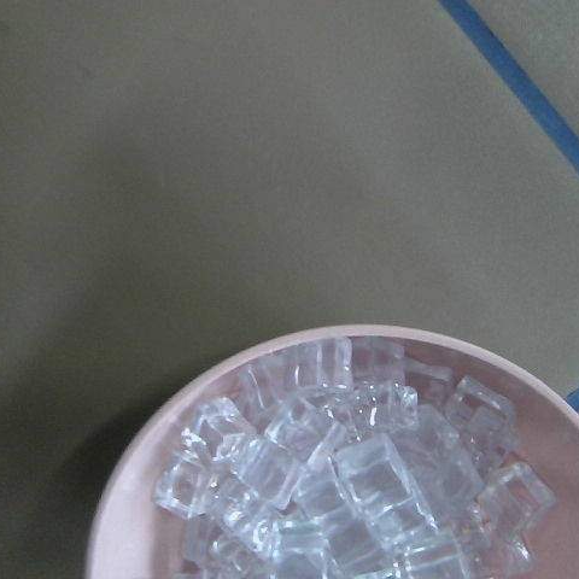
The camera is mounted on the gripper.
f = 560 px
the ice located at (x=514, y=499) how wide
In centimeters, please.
around 2.9 centimeters
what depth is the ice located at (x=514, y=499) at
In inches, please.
around 9.8 inches
